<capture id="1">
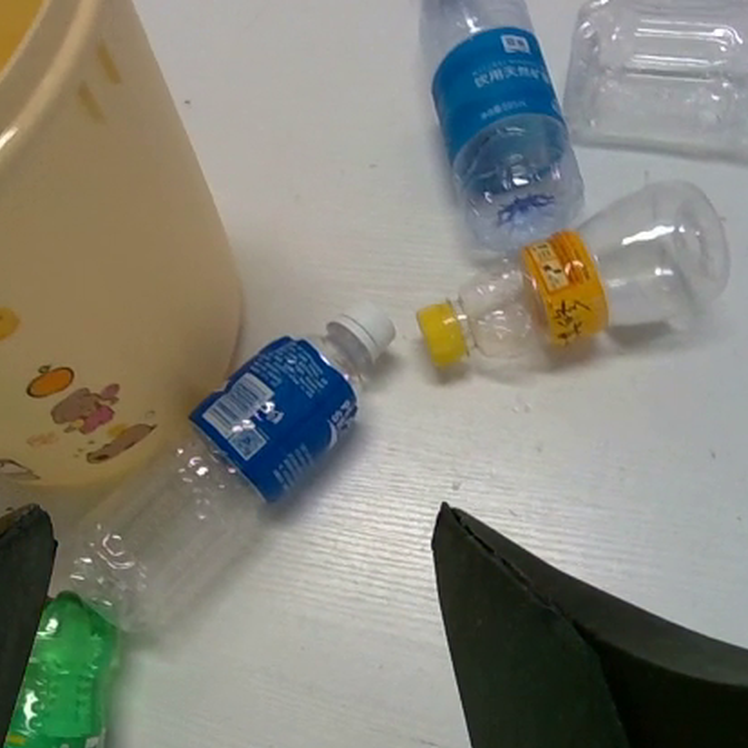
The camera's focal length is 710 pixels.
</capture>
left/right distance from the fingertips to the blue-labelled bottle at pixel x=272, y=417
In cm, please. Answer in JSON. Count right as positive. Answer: {"right_cm": 0.5}
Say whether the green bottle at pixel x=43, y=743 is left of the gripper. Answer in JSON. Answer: {"estimate": true}
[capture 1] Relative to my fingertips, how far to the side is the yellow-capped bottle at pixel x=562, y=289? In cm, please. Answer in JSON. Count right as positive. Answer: {"right_cm": 14.5}
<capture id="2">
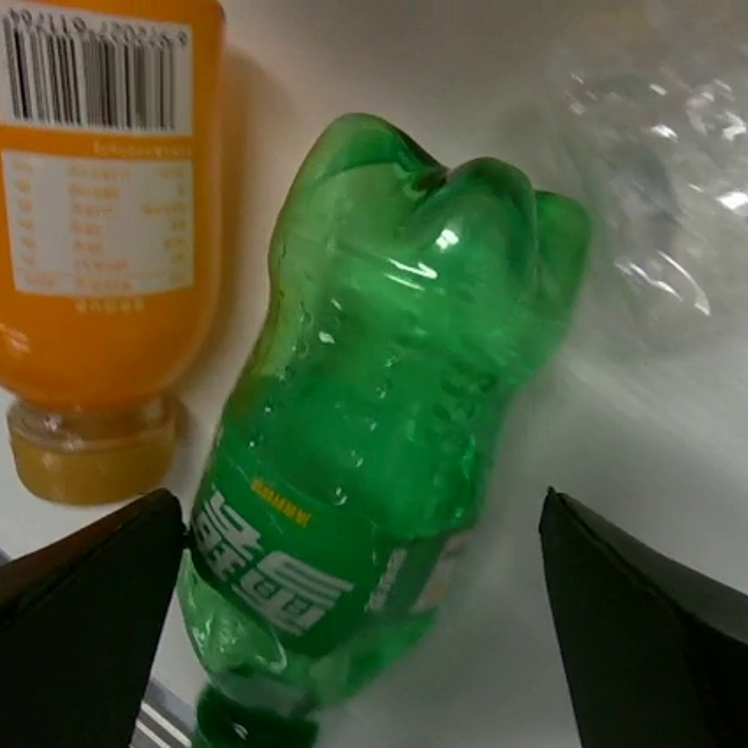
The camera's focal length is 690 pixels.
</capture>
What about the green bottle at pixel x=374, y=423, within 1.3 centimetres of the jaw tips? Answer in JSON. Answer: {"estimate": false}
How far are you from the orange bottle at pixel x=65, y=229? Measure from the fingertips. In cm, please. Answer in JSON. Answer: {"estimate_cm": 8.1}
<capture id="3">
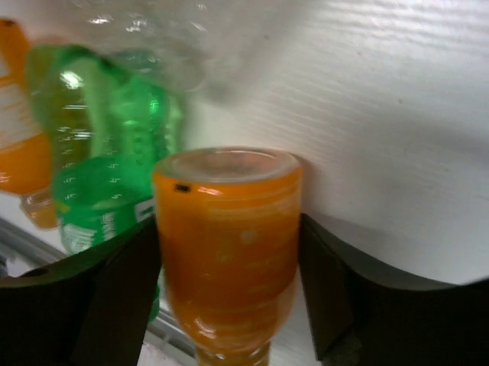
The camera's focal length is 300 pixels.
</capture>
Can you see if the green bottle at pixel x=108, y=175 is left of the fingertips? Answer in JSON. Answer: {"estimate": true}
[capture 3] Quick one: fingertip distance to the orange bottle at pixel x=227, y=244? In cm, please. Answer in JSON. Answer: {"estimate_cm": 4.0}
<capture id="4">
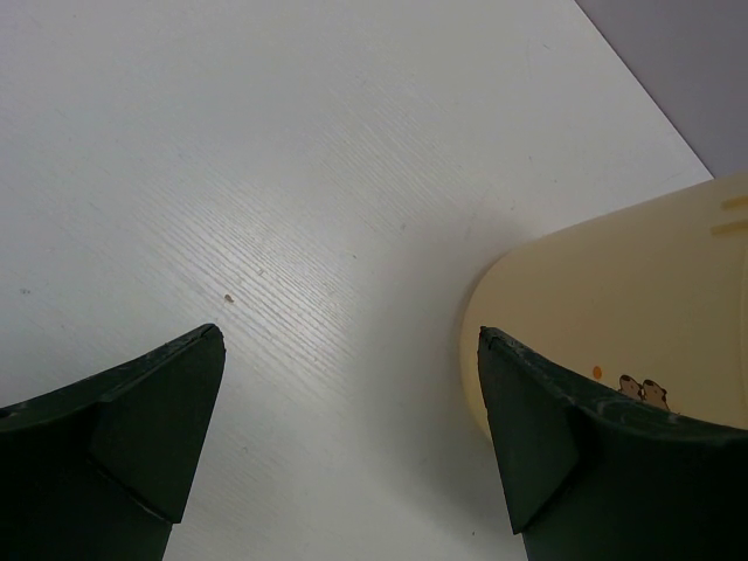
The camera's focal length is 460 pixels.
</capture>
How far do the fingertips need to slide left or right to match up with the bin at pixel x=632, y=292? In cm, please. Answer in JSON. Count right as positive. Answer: {"right_cm": 14.2}
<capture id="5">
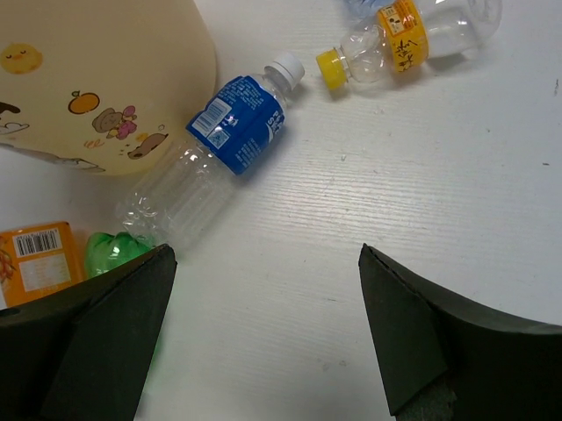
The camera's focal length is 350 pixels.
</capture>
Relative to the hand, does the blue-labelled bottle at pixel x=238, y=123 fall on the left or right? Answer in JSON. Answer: {"estimate": "left"}
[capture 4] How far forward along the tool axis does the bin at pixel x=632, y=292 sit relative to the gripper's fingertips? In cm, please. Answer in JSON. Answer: {"estimate_cm": 6.3}
